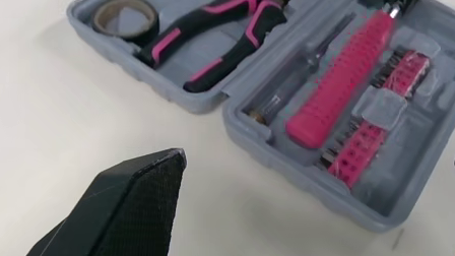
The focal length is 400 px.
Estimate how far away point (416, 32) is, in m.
0.307
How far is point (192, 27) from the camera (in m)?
0.270
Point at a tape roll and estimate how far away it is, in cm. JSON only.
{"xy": [108, 10], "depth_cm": 27.4}
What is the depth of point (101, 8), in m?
0.271
